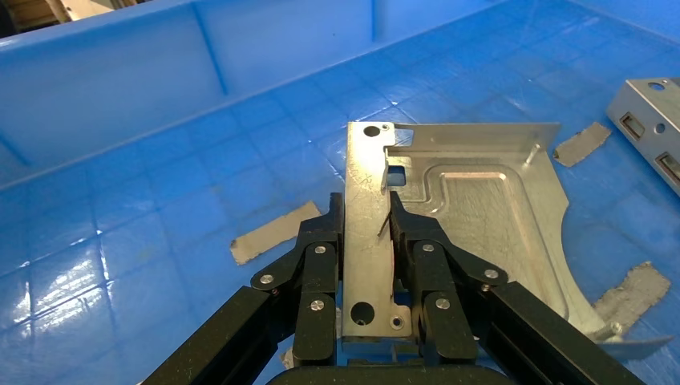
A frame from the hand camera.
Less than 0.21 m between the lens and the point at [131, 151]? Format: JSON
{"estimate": false}
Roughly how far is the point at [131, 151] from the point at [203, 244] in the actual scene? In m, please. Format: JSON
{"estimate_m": 0.141}
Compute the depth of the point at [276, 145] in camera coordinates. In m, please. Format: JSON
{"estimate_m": 0.313}
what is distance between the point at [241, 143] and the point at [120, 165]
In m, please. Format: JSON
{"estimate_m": 0.110}
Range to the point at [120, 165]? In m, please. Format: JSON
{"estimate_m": 0.312}
